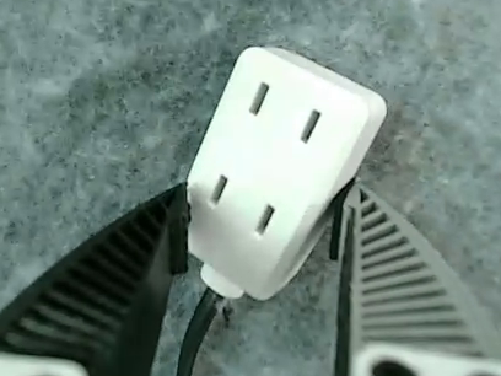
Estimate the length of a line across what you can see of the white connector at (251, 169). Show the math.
Physical span ≈ 3.1 cm
Edges: (202, 145), (326, 207)
Span in the image = sqrt((326 - 202)^2 + (207 - 145)^2) = 139 px
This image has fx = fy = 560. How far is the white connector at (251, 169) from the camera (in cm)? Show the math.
Distance = focal length * physical span / span in the image = 560 * 3.1 / 139 = 12.5 cm
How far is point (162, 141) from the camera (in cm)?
15.4
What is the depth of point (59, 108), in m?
0.159
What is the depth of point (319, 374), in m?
0.148
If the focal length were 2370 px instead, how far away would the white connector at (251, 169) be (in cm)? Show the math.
Distance = focal length * physical span / span in the image = 2370 * 3.1 / 139 = 52.9 cm
